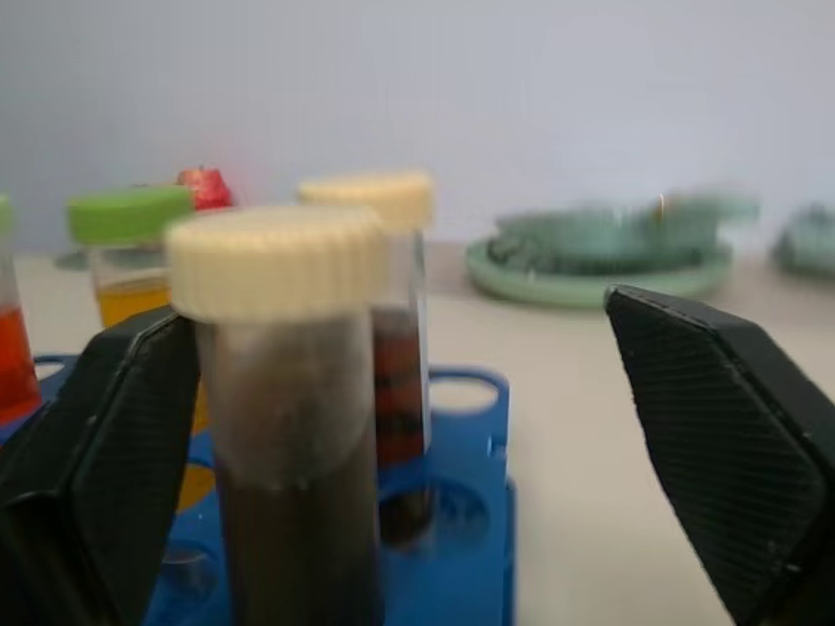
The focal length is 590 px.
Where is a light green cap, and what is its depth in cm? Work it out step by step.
Position in the image: (126, 216)
Endpoints: (68, 223), (193, 208)
Size in the image = √((193 − 68)² + (223 − 208)²) = 126 px
Real size ≈ 3.6 cm
Depth = focal length × real size ÷ size in the image = 590 × 3.6 ÷ 126 = 16.9 cm
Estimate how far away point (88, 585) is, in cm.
6.1
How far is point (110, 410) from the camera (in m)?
0.064
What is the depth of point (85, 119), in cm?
85.5
